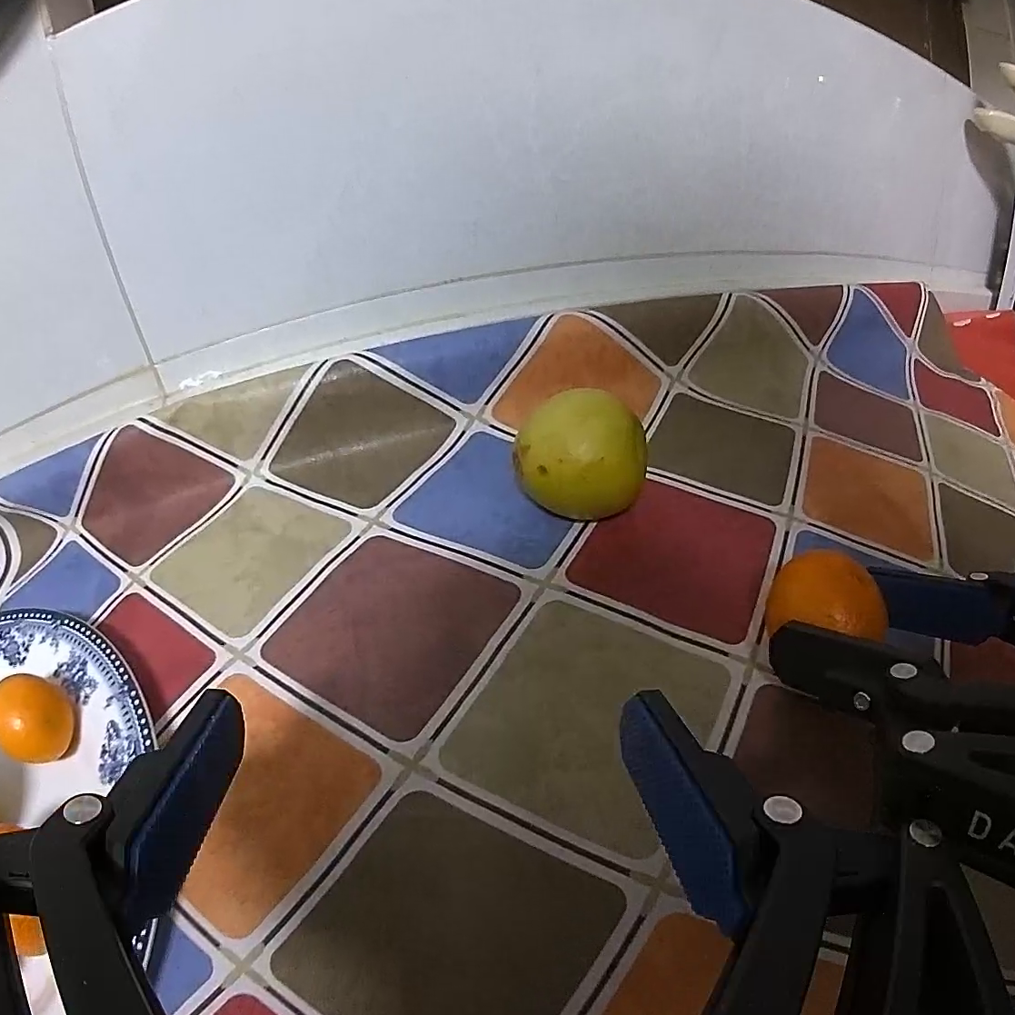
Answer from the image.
**Measuring horizontal pixel position from the image's left edge, is the small orange near column 31, row 715 farther from that edge than the green fruit near column 582, row 449? Format: JSON**
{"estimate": "no"}

**A lid slides in horizontally and hides the small orange near column 31, row 715 only after hiding the green fruit near column 582, row 449. From which side of the image does it enter: left or right? Format: JSON**
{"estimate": "right"}

